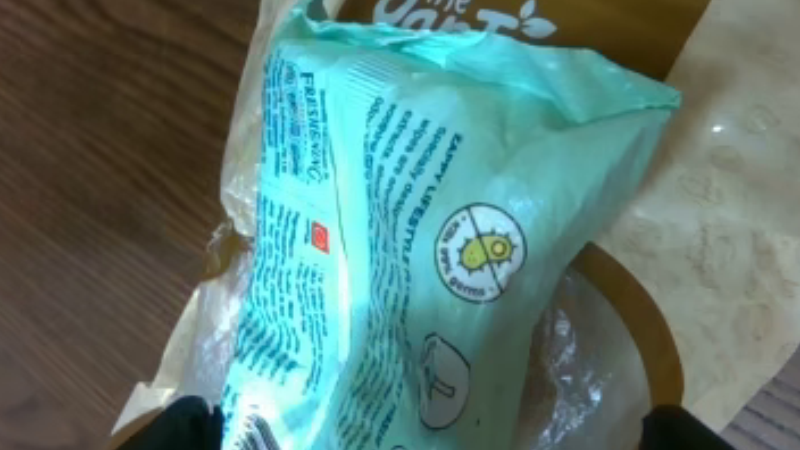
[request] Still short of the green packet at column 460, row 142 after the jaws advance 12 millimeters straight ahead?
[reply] yes
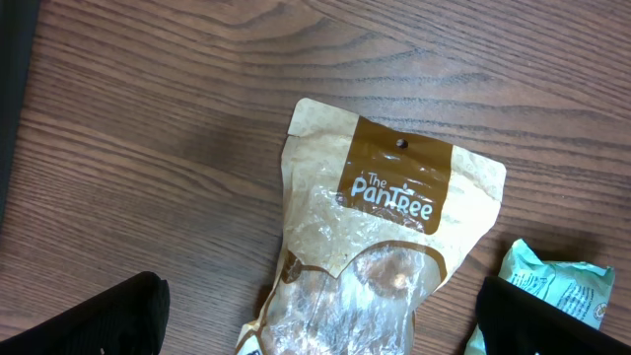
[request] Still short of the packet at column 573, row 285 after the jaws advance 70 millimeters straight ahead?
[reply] yes
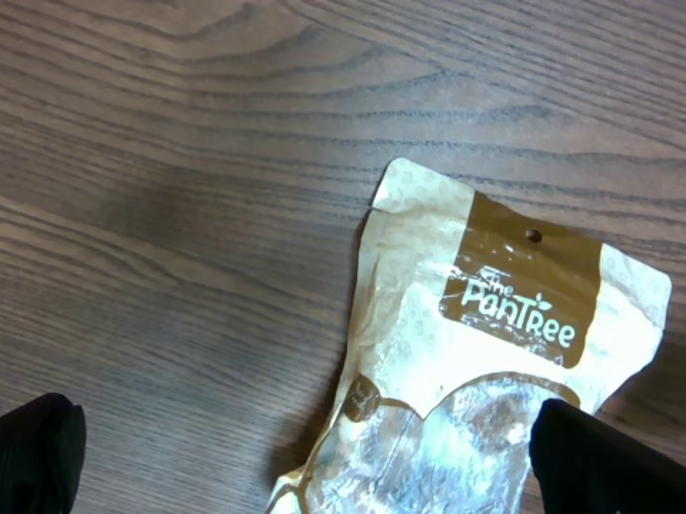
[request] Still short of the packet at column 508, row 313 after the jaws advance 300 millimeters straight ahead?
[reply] no
